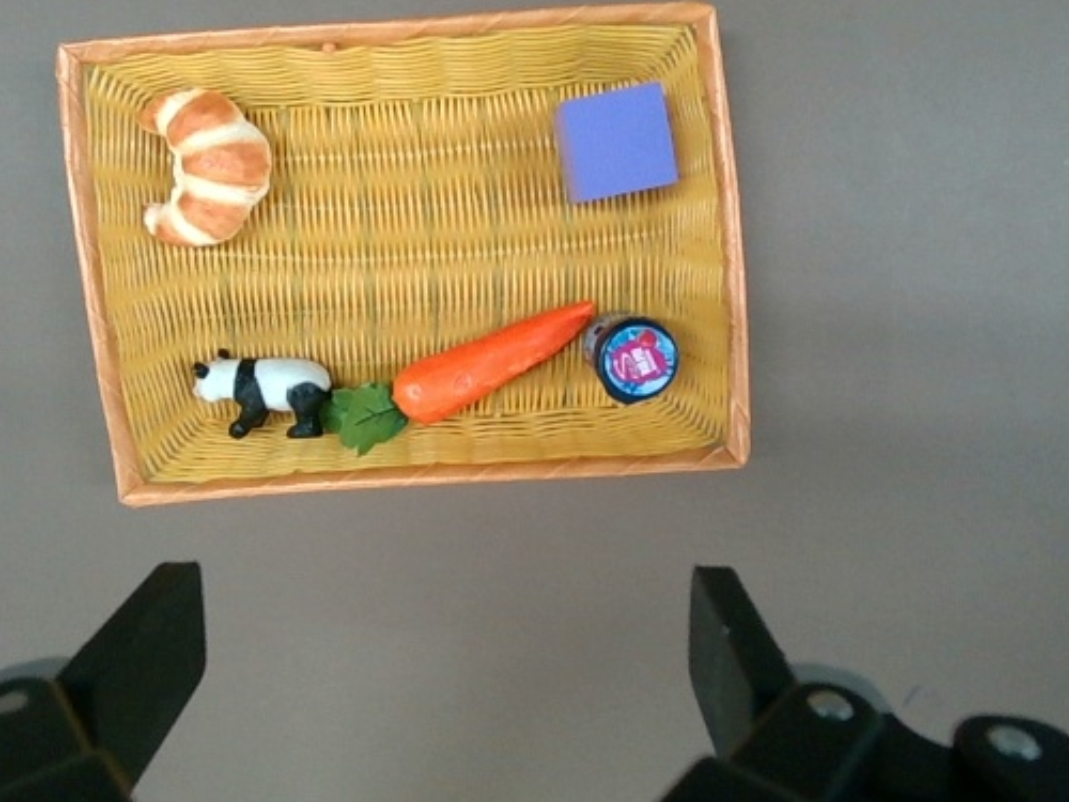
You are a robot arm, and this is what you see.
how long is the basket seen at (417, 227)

15.7in

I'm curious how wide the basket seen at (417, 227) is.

10.9in

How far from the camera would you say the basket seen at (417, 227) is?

21.9in

